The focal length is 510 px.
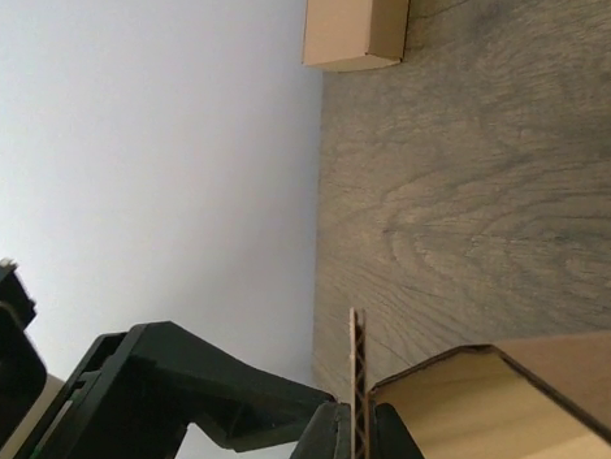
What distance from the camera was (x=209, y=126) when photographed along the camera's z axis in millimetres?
654

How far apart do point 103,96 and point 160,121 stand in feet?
0.224

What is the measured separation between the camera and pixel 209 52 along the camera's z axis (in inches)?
25.47

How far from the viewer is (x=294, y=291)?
2.291 ft

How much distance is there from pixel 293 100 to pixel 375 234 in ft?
0.962

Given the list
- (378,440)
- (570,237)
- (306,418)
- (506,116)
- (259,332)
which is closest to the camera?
(378,440)

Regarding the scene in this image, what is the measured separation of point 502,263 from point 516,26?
129 millimetres

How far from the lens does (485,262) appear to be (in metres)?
0.291

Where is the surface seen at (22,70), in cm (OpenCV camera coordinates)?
(-31.6, -17.7, 59.9)

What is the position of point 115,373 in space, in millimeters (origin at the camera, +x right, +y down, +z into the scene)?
(-66, 50, 180)

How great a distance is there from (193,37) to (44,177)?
0.242m

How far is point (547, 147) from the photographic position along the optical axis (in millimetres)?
242

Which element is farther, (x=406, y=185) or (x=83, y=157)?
(x=83, y=157)

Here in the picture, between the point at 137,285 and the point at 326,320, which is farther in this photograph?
the point at 137,285

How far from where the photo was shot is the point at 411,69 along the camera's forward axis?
0.390 meters

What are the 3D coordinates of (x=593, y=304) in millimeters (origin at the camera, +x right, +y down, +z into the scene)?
(127, 33, 212)

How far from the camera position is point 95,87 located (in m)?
0.619

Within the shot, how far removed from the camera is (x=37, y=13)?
598 millimetres

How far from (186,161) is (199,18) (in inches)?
6.88

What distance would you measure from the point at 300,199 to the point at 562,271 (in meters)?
0.479

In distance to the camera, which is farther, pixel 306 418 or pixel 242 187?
pixel 242 187

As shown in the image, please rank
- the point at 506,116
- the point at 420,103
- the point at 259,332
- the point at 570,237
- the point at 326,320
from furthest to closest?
1. the point at 259,332
2. the point at 326,320
3. the point at 420,103
4. the point at 506,116
5. the point at 570,237

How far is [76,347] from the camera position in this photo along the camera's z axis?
635mm
